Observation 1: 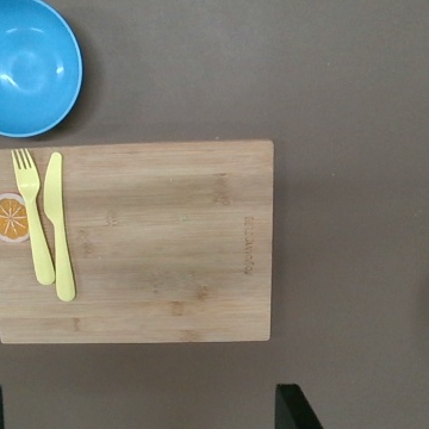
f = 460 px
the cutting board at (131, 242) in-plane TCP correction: left by 34mm, up by 4mm
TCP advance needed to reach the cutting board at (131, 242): 367mm
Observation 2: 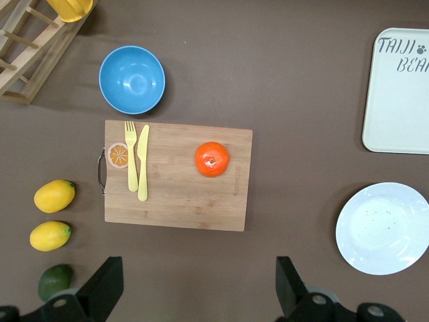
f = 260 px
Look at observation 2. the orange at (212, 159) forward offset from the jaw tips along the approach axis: 374mm
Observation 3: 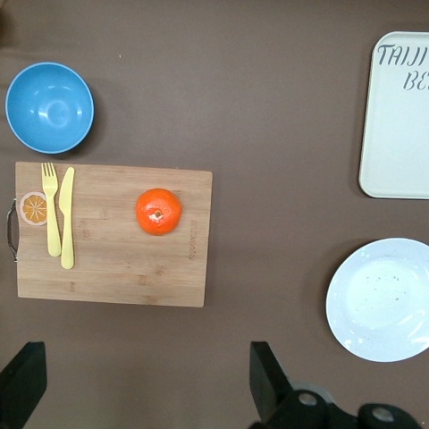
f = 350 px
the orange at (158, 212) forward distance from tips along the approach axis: 374mm
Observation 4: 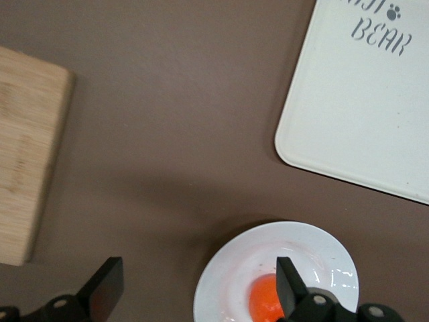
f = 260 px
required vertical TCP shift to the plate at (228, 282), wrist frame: down by 115mm
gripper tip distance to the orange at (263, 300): 207mm
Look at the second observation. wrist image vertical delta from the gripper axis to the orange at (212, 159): up by 39mm
